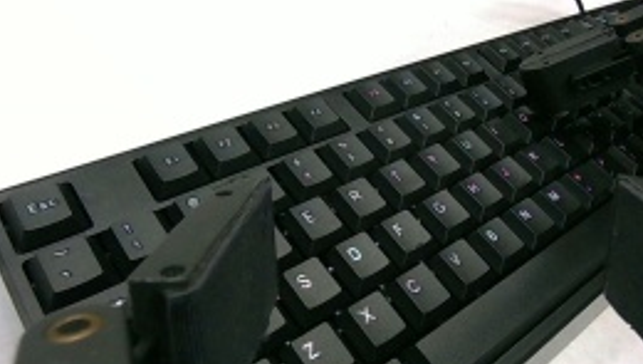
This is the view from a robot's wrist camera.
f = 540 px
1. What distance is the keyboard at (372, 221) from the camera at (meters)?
0.182 m
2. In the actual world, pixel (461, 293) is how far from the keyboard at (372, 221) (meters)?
0.038 m
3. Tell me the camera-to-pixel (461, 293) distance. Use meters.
0.168 m
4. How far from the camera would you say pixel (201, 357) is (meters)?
0.073 m
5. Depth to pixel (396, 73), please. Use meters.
0.238 m
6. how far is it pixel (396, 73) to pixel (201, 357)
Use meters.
0.187 m
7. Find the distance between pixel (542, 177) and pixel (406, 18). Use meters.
0.147 m
